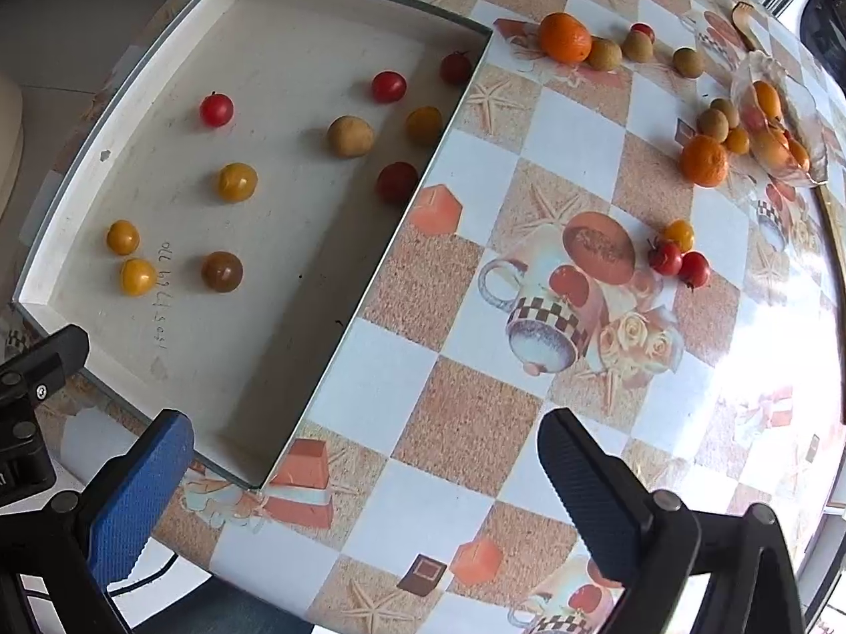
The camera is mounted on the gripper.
Prompt: The orange located at (565, 38) is where the tray located at (298, 50) has to end up. Which way does it move, left or right? Answer in JSON.
Response: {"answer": "right"}

Prompt: Horizontal direction for moving the orange located at (565, 38) to the tan round fruit located at (349, 135)? (left/right)
Answer in JSON.
Response: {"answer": "left"}

Prompt: Is the tan round fruit located at (349, 135) thinner than 2.1 in across? Answer in JSON.
Response: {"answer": true}

